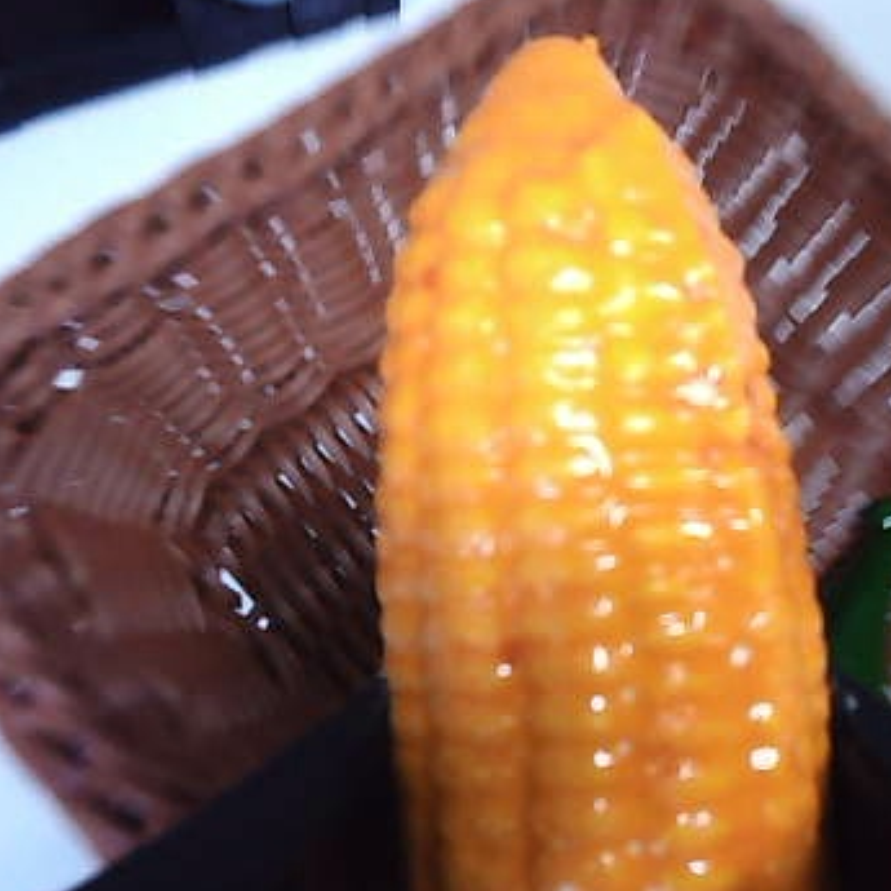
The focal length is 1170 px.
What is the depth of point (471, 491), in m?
0.111
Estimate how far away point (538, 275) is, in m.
0.113
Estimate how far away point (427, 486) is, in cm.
11.3
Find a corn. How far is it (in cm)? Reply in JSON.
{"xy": [603, 628], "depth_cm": 10.8}
